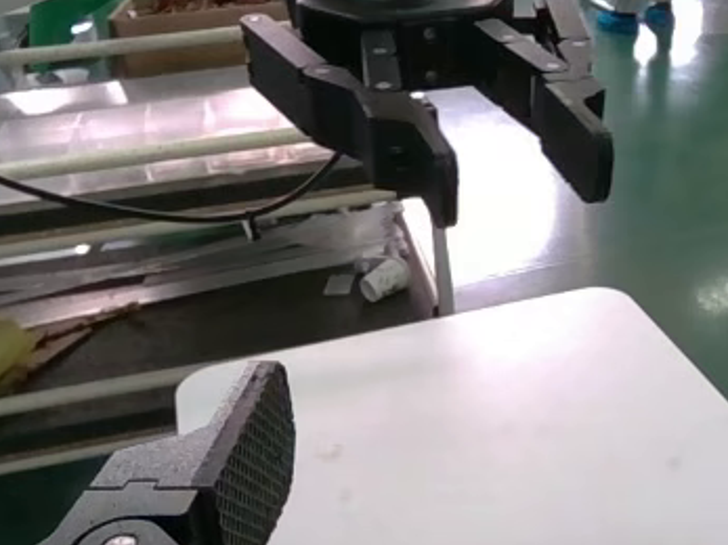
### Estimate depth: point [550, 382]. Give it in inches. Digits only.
40.4

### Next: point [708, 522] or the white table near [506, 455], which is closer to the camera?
point [708, 522]

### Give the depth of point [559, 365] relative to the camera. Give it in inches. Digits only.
41.3

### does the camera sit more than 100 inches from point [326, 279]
no

